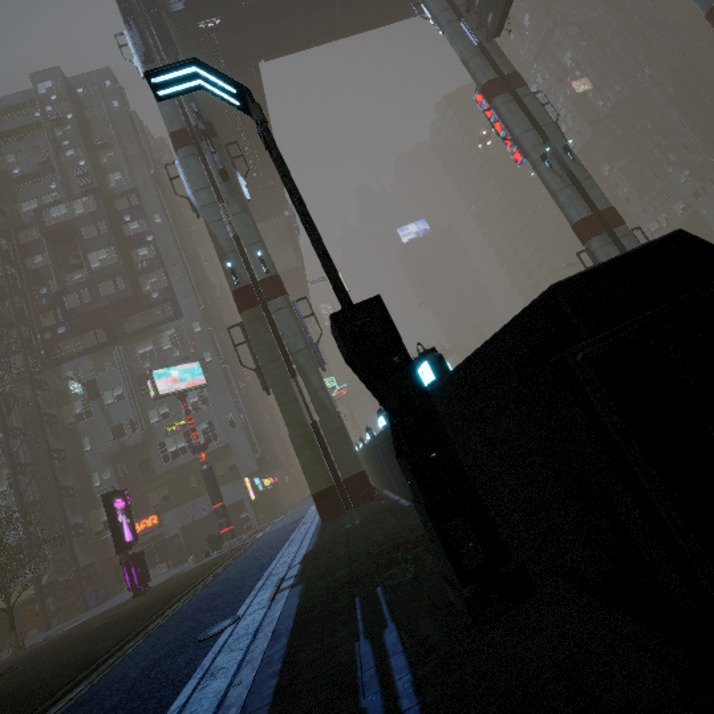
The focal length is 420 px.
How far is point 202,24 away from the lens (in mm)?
24872

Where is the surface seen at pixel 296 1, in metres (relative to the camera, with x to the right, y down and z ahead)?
(-3.92, -23.06, 26.28)

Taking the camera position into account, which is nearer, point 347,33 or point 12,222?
point 347,33

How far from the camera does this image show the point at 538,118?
21033 millimetres

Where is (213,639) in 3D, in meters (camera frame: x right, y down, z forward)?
(-2.35, 4.58, 7.22)

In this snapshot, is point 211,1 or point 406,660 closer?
point 406,660

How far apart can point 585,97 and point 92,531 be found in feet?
274

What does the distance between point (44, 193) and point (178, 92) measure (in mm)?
46649

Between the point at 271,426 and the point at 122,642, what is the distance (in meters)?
49.9

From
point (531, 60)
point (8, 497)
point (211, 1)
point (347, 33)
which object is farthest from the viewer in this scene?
point (531, 60)

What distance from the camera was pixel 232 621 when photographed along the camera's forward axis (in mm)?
7595

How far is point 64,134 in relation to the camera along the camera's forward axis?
40.5 metres

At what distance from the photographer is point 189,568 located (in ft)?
82.3

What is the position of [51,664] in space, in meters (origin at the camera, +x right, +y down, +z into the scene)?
(-8.90, 8.90, 12.92)

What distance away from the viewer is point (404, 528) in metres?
8.61

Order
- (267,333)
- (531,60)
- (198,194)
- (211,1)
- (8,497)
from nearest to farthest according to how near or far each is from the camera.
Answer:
(267,333)
(198,194)
(211,1)
(8,497)
(531,60)

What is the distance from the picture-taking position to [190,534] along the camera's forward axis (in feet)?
111

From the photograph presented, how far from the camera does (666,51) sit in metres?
57.5

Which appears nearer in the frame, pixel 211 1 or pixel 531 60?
pixel 211 1

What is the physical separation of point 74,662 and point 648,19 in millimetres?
88163

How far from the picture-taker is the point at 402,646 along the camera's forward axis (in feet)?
12.7

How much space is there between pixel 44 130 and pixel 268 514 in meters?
42.3

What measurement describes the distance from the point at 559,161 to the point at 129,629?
2521 centimetres
